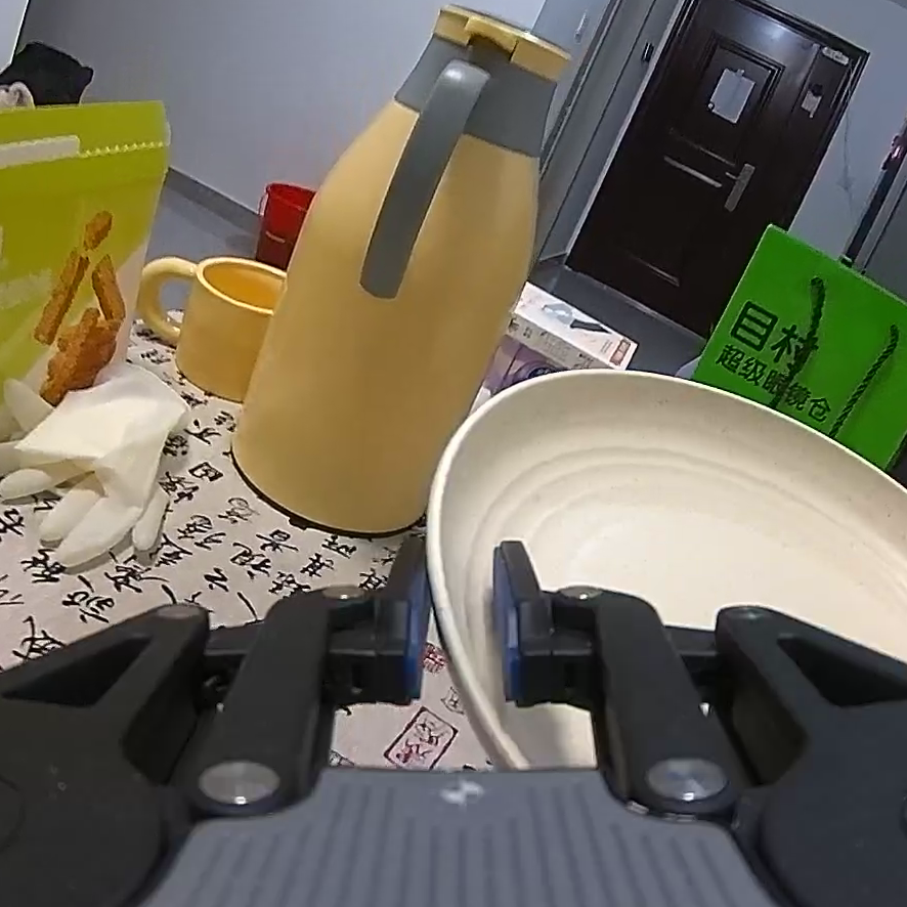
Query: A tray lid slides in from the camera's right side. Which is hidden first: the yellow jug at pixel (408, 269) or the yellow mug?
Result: The yellow jug
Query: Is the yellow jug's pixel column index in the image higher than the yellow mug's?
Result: Yes
